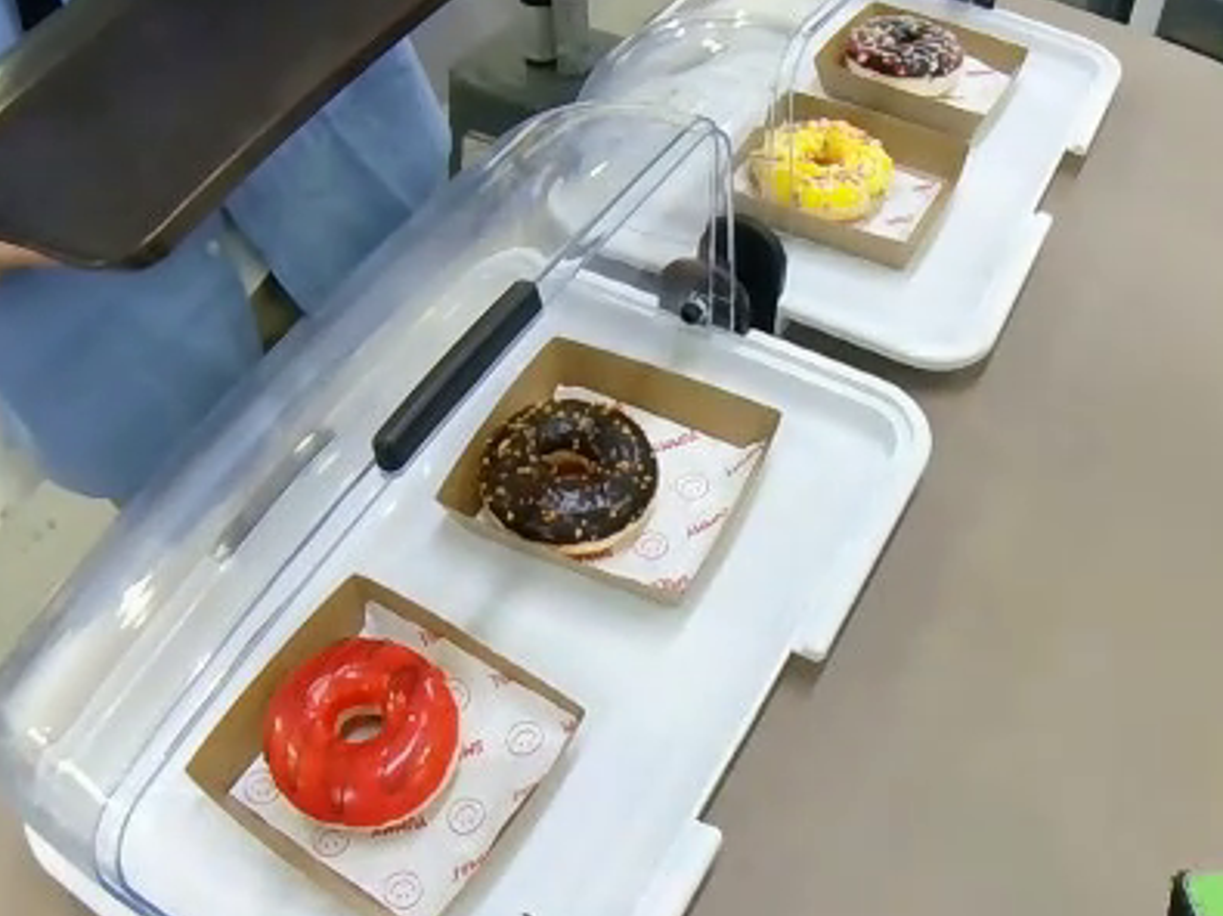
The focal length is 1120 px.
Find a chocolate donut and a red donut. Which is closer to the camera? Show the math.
Chocolate donut: pixel (568, 468), depth: about 57.4 cm
Red donut: pixel (363, 725), depth: about 50.1 cm
Depths: 50.1 < 57.4
Closer: red donut
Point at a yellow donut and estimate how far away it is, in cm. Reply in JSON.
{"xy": [818, 168], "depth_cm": 71.8}
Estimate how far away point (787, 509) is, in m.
0.60
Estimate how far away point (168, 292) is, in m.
0.57
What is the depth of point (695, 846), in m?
0.47
